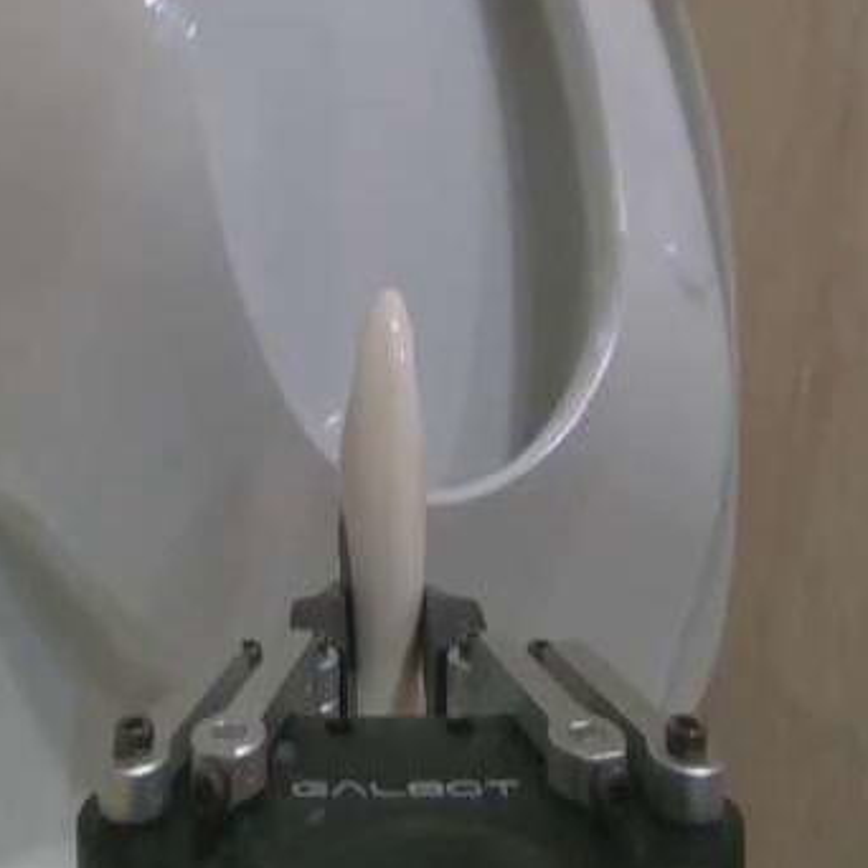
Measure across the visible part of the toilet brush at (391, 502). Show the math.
Actual size ≈ 1.9 cm
Opposite edges: (341, 502), (425, 502)
Size in the image = 425 − 341 = 84 px
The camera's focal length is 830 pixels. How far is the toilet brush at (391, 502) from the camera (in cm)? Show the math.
Depth = focal length × actual size / size in the image = 830 × 1.9 / 84 = 18.8 cm
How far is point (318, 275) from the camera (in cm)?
35.3
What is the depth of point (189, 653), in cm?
26.6
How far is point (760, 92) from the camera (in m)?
0.78
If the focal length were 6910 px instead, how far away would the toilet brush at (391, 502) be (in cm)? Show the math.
Depth = focal length × actual size / size in the image = 6910 × 1.9 / 84 = 156.3 cm
